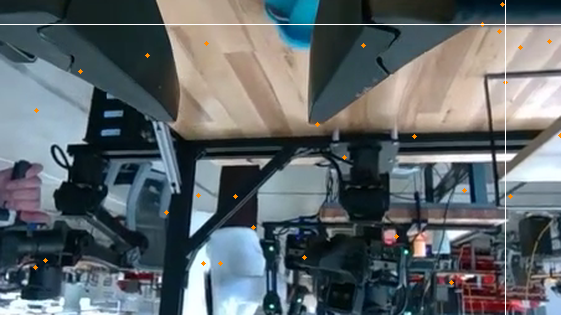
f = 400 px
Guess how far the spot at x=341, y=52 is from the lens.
Approx. 7.4 cm.
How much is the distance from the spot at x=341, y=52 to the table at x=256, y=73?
Approx. 51.6 cm.
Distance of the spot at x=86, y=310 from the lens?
Approx. 448.2 cm.
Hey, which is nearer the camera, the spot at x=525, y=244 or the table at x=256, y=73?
The table at x=256, y=73.
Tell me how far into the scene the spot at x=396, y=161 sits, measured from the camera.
Approx. 87.0 cm.
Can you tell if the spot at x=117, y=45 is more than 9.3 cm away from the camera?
No.
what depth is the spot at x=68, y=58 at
Approx. 6.9 cm.
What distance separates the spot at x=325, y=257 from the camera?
Approx. 55.9 cm.
